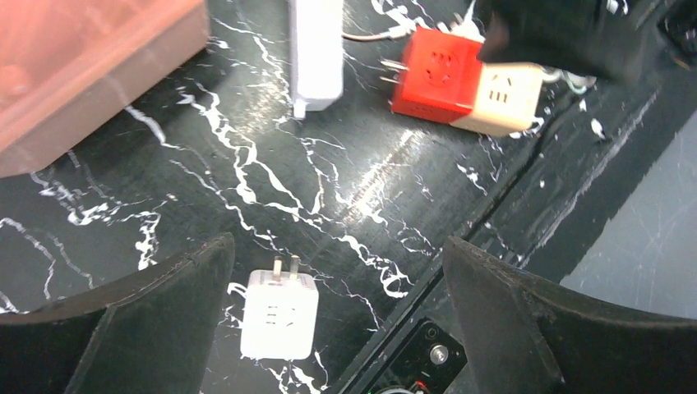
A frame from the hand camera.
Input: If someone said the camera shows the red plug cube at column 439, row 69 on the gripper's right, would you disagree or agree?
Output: Agree.
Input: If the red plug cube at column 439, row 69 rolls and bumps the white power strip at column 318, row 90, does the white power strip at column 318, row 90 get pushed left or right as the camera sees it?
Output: Left.
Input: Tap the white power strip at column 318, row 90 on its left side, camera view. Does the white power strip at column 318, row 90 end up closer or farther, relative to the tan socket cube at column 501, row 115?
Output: Closer.
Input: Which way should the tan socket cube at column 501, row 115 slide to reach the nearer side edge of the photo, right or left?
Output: Right.
